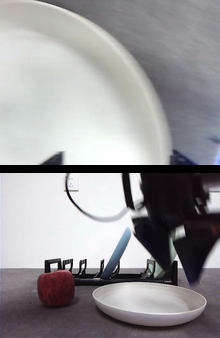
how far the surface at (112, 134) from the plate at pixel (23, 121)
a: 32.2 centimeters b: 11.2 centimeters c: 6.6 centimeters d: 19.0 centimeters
c

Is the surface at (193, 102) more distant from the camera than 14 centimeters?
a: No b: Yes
b

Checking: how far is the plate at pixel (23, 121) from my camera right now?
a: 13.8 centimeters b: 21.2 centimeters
b

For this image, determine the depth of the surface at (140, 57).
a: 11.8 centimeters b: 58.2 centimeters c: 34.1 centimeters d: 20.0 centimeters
d

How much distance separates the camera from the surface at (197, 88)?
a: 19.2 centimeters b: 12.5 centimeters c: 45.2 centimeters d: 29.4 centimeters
a

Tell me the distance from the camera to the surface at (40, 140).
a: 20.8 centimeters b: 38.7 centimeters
a

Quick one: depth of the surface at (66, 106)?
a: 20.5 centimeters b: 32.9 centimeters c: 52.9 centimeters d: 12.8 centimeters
a

